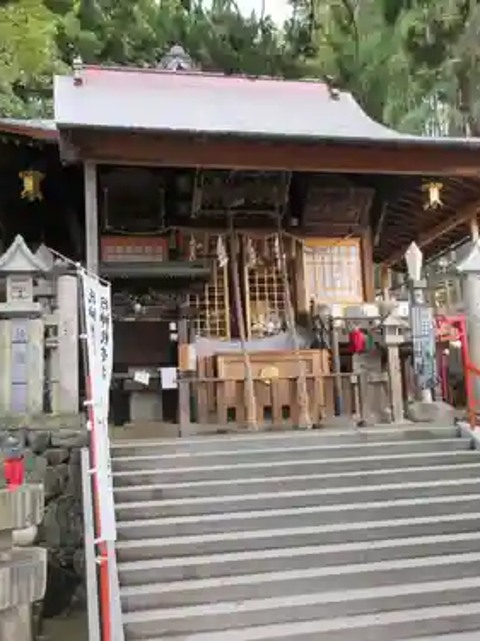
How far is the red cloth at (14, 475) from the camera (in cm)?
652.0
